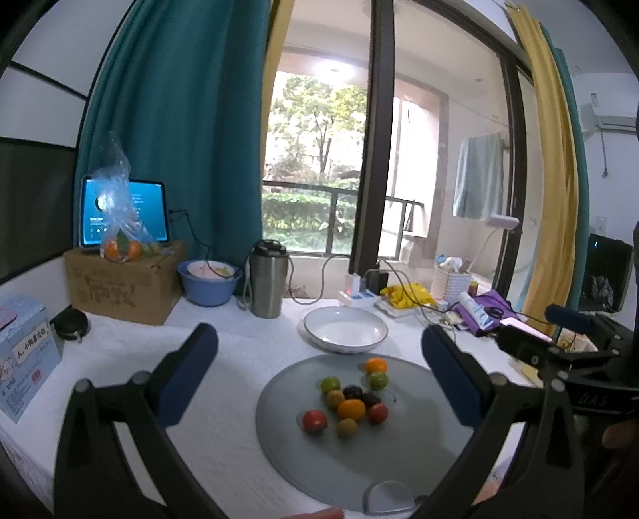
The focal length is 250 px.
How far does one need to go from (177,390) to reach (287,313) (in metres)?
0.522

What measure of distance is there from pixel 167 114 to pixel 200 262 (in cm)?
41.3

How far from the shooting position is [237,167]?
517 millimetres

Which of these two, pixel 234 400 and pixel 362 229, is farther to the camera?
pixel 362 229

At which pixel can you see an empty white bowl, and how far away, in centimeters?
(345, 329), 52.4 centimeters

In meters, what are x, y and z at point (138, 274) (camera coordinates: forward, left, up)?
(0.369, 0.332, -0.030)

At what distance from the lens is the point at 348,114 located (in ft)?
2.578

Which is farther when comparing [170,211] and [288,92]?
[288,92]

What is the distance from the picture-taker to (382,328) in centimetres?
50.0

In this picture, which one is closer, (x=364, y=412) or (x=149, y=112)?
(x=364, y=412)

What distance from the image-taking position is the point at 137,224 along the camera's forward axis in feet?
1.317

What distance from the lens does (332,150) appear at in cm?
85.1

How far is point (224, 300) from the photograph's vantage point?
0.548 meters

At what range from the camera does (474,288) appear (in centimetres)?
65.3

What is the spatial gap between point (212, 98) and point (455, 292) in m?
0.873

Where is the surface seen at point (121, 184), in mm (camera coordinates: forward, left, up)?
(379, 415, 156)

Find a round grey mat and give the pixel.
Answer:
(404, 463)

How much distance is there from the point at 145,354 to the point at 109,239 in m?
0.224

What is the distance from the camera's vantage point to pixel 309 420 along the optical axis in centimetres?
24.4
